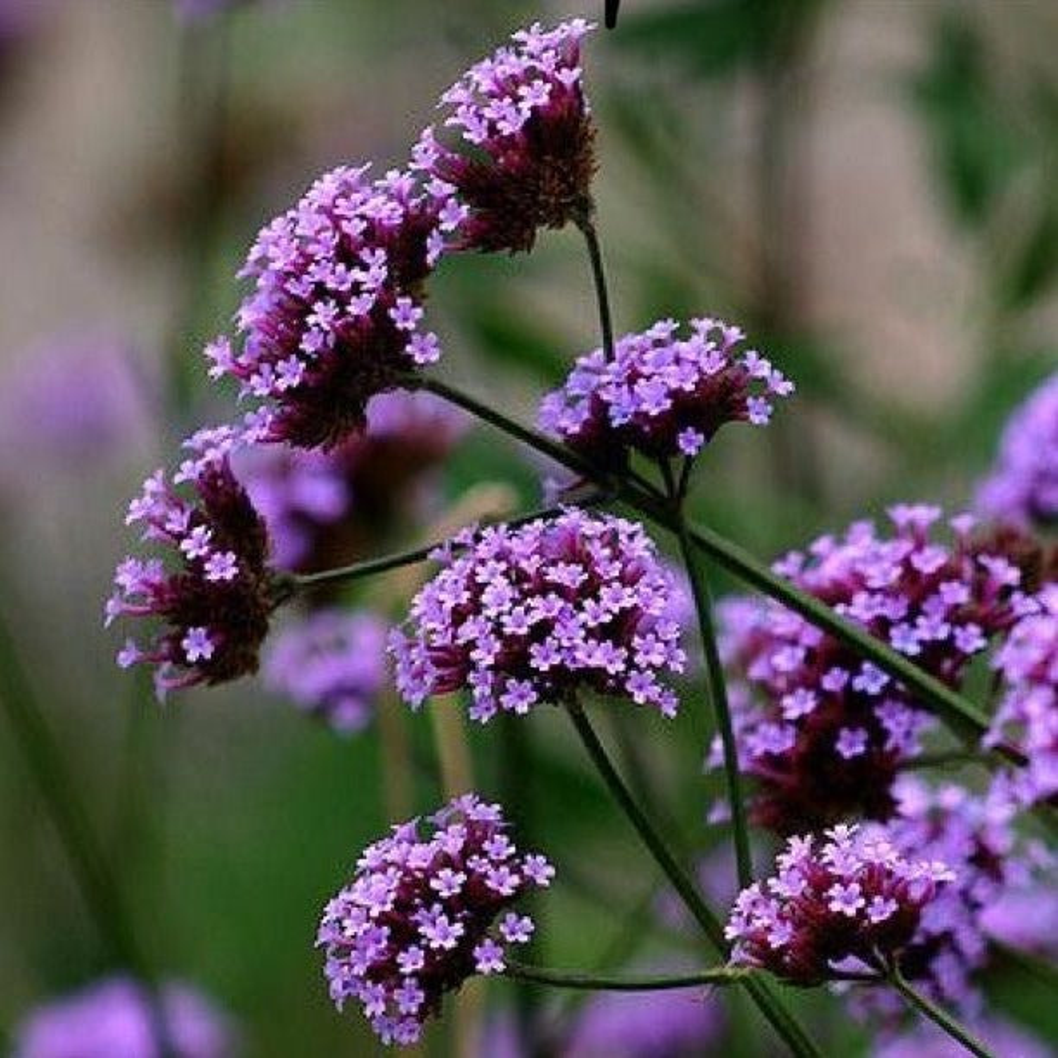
Q: Find the depth of the thin stem at (x=718, y=706).
A: 49.7 centimeters
Q: What's the depth of point (x=915, y=637) in this frame?
A: 53.3 centimeters
Q: How much distance separates the camera from the small purple flower at (x=543, y=619)?
A: 49.0 centimeters
Q: Depth to the clustered florets at (x=842, y=695), please.
A: 53.9 centimeters
